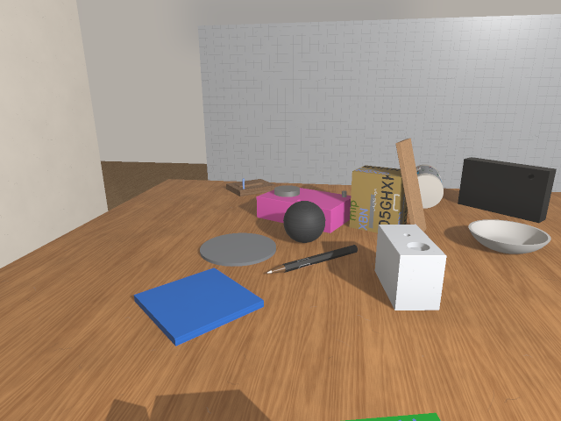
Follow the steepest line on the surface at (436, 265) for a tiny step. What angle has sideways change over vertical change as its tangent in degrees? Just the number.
0

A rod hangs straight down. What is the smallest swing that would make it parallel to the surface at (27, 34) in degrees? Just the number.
0

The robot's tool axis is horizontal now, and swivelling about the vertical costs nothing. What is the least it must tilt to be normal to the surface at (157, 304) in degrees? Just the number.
90

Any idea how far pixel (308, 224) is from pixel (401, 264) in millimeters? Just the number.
163

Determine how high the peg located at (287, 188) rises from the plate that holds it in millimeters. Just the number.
8

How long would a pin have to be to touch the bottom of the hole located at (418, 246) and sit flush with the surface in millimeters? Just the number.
6

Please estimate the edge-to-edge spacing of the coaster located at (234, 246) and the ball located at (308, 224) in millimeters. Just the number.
20

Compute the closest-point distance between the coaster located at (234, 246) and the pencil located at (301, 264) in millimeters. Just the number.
33

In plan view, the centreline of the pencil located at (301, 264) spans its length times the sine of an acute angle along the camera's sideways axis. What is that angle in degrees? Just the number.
59

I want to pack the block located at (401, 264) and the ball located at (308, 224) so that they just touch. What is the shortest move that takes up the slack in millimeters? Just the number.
89

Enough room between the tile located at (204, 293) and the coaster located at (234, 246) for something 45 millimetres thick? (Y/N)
N

